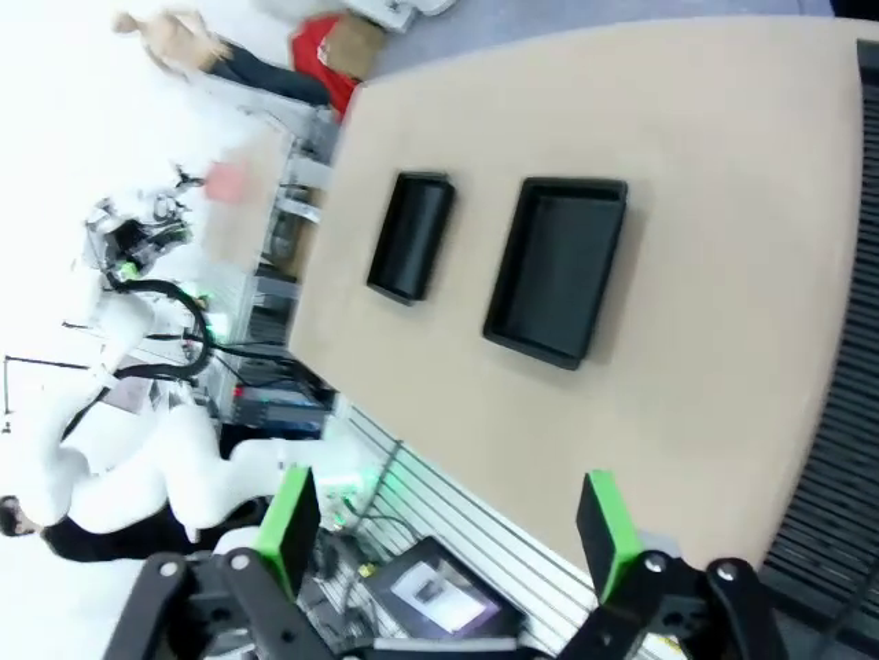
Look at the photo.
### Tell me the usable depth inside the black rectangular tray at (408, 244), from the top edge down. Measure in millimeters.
28 mm

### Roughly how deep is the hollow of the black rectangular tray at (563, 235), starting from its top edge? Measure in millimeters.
29 mm

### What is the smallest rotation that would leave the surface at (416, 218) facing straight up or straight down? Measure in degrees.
3°

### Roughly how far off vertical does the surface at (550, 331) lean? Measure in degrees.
88°

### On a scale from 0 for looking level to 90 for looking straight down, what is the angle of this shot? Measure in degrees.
40°

